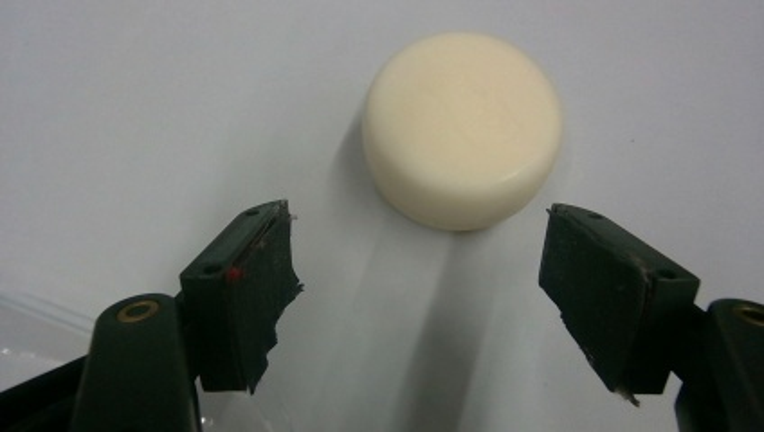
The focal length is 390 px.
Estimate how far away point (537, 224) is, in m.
0.146
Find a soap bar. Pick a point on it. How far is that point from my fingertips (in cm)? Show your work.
Where the fingertips would meet: pixel (415, 242), depth ≈ 11.4 cm
Soap bar: pixel (462, 126), depth ≈ 11.9 cm
Forward = object depth − fingertip depth = 11.9 − 11.4 = 0.5 cm
Right of the fingertips ≈ 1.5 cm
Down from the fingertips ≈ -3.5 cm
Total distance = √(forward² + right² + down²) = √(0.5² + 1.5² + (-3.5)²) = 3.8 cm
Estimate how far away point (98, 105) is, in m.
0.167
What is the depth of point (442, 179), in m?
0.114
